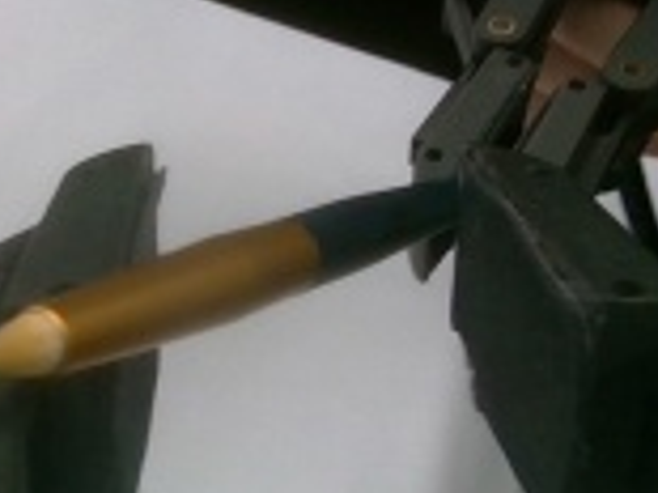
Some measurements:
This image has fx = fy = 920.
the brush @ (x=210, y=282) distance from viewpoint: 0.068 m
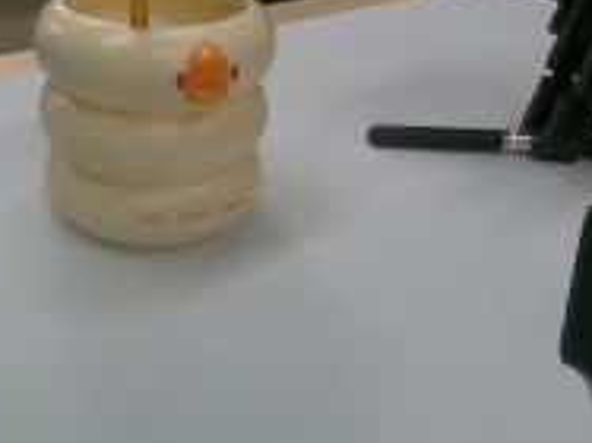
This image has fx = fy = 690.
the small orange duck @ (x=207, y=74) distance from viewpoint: 0.251 m
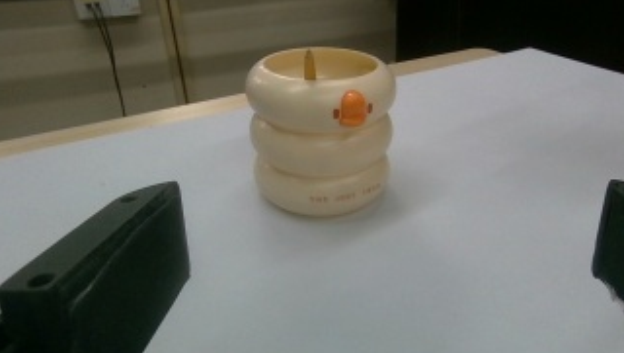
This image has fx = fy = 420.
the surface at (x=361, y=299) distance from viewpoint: 0.238 m
